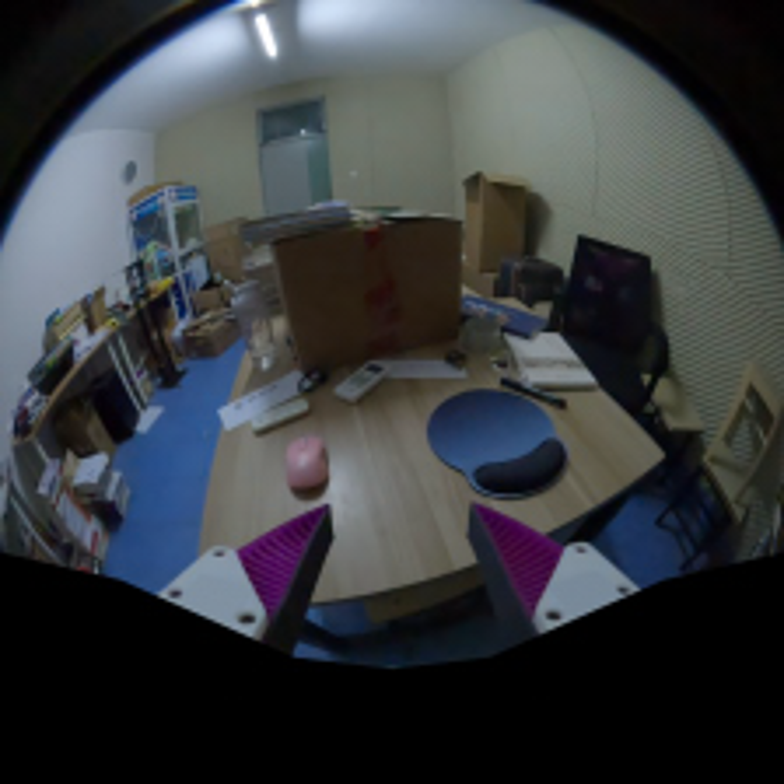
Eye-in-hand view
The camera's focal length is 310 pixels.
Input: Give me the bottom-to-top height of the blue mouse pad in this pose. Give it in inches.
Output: 0.9 in
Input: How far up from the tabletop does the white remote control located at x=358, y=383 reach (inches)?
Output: 0.7 in
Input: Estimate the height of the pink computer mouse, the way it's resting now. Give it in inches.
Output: 1.3 in
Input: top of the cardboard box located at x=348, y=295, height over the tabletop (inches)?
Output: 11.4 in
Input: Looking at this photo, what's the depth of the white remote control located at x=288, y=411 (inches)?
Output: 22.4 in
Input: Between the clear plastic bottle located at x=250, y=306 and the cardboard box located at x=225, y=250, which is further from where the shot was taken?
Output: the cardboard box
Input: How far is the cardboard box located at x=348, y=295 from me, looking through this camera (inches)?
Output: 24.2 in
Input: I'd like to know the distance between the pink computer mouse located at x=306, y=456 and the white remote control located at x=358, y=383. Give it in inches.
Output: 8.7 in
